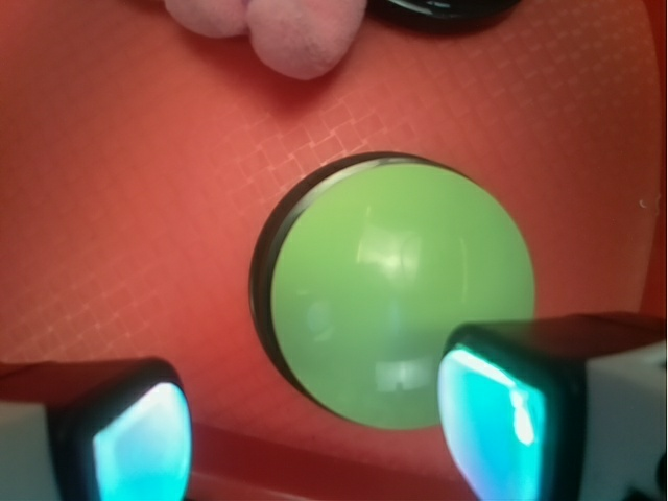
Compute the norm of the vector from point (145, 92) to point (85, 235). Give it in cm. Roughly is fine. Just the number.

5

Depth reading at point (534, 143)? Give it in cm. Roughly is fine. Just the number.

12

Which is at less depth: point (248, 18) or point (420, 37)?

point (248, 18)

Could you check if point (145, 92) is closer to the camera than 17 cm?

Yep.

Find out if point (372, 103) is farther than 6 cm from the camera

Yep.

